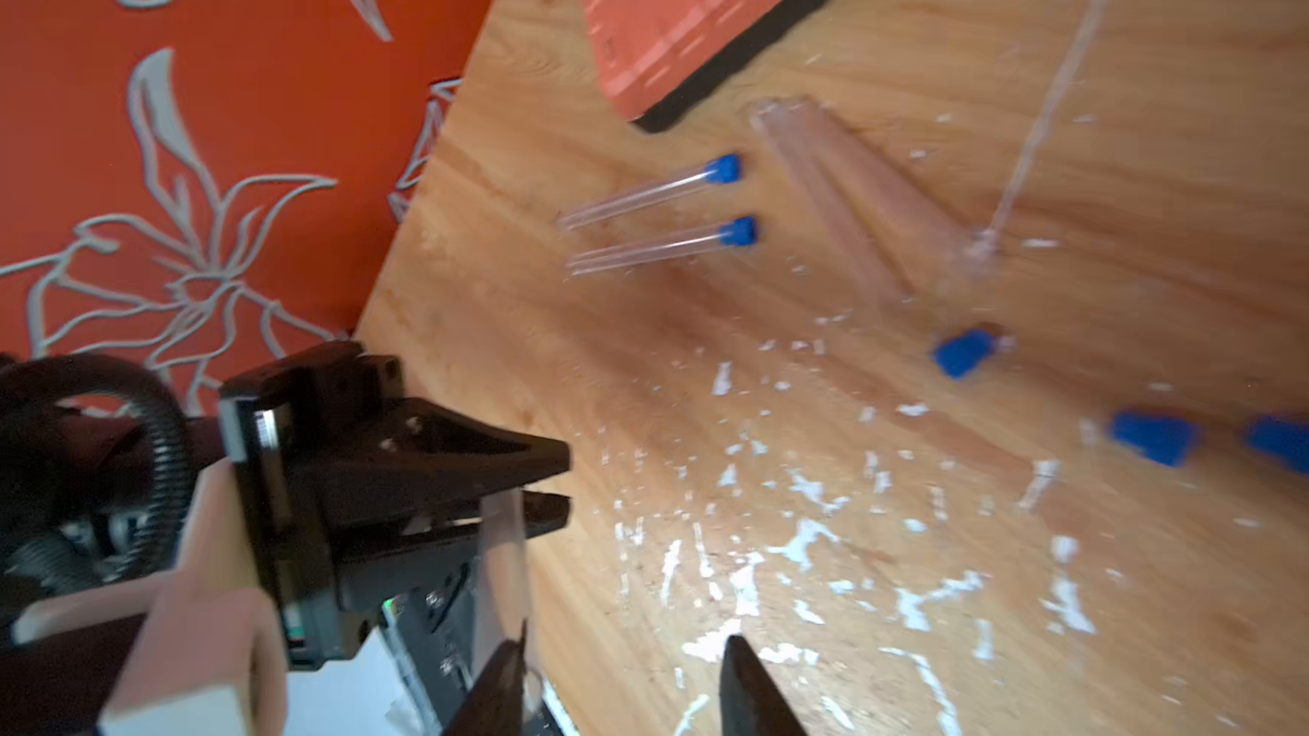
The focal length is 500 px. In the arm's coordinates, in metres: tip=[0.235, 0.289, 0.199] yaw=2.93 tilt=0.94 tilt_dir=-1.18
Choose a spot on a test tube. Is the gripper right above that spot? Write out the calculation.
Test tube: pixel (720, 171)
Where the gripper would land: (865, 584)
Gap right in the image ≈ -0.056 m
Gap up in the image ≈ 0.227 m
Image right, in the arm's axes = (cos(yaw), sin(yaw)) = (cos(2.93), sin(2.93)) = (-0.978, 0.210)
Image up, in the arm's axes = (-sin(yaw), cos(yaw)) = (-0.210, -0.978)
Move = gap right × image right + gap up × image up = -0.056 × (-0.978, 0.210) + 0.227 × (-0.210, -0.978) = (0.007, -0.234) m
Goal = tip + move = (0.235, 0.289) + (0.007, -0.234) = (0.242, 0.055) m
Distance to move = √(0.007² + (-0.234)²) = 0.234 m
Lined up (within 0.02 m)? 0.234 ≥ 0.02, so no
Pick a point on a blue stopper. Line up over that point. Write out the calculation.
Blue stopper: pixel (1161, 437)
Where the gripper would land: (865, 584)
Gap right in the image ≈ 0.107 m
Gap up in the image ≈ 0.055 m
Image right, in the arm's axes = (cos(yaw), sin(yaw)) = (cos(2.93), sin(2.93)) = (-0.978, 0.210)
Image up, in the arm's axes = (-sin(yaw), cos(yaw)) = (-0.210, -0.978)
Move = gap right × image right + gap up × image up = 0.107 × (-0.978, 0.210) + 0.055 × (-0.210, -0.978) = (-0.116, -0.031) m
Goal = tip + move = (0.235, 0.289) + (-0.116, -0.031) = (0.119, 0.258) m
Distance to move = √((-0.116)² + (-0.031)²) = 0.120 m
Lined up to begin with (within 0.02 m)? 0.120 ≥ 0.02, so no
